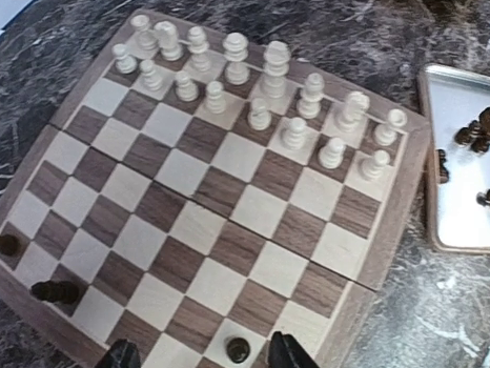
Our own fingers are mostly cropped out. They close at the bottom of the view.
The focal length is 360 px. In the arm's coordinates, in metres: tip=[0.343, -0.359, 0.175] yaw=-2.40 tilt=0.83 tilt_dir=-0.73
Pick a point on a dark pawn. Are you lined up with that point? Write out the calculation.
Dark pawn: at (52, 291)
Going straight down, the gripper lands at: (228, 329)
Error right in the picture ≈ -0.110 m
Error up in the picture ≈ 0.022 m
Picture right, in the arm's axes = (cos(yaw), sin(yaw)) = (cos(-2.40), sin(-2.40)) = (-0.737, -0.675)
Picture up, in the arm's axes = (-sin(yaw), cos(yaw)) = (0.675, -0.737)
Move = error right × picture right + error up × picture up = -0.110 × (-0.737, -0.675) + 0.022 × (0.675, -0.737) = (0.096, 0.058) m
Goal = tip + move = (0.343, -0.359) + (0.096, 0.058) = (0.439, -0.301) m
Distance to move = √(0.096² + 0.058²) = 0.112 m
Lined up (within 0.02 m)? 0.112 ≥ 0.02, so no
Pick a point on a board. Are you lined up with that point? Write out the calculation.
Board: at (201, 234)
Going straight down, the gripper lands at: (228, 329)
Error right in the picture ≈ -0.016 m
Error up in the picture ≈ 0.064 m
Picture right, in the arm's axes = (cos(yaw), sin(yaw)) = (cos(-2.40), sin(-2.40)) = (-0.737, -0.675)
Picture up, in the arm's axes = (-sin(yaw), cos(yaw)) = (0.675, -0.737)
Move = error right × picture right + error up × picture up = -0.016 × (-0.737, -0.675) + 0.064 × (0.675, -0.737) = (0.055, -0.036) m
Goal = tip + move = (0.343, -0.359) + (0.055, -0.036) = (0.398, -0.395) m
Distance to move = √(0.055² + (-0.036)²) = 0.066 m
Lined up (within 0.02 m)? 0.066 ≥ 0.02, so no
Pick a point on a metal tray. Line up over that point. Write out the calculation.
Metal tray: at (453, 95)
Going straight down, the gripper lands at: (228, 329)
Error right in the picture ≈ 0.224 m
Error up in the picture ≈ 0.176 m
Picture right, in the arm's axes = (cos(yaw), sin(yaw)) = (cos(-2.40), sin(-2.40)) = (-0.737, -0.675)
Picture up, in the arm's axes = (-sin(yaw), cos(yaw)) = (0.675, -0.737)
Move = error right × picture right + error up × picture up = 0.224 × (-0.737, -0.675) + 0.176 × (0.675, -0.737) = (-0.046, -0.281) m
Goal = tip + move = (0.343, -0.359) + (-0.046, -0.281) = (0.297, -0.640) m
Distance to move = √((-0.046)² + (-0.281)²) = 0.285 m
Lined up before moving (within 0.02 m)? 0.285 ≥ 0.02, so no
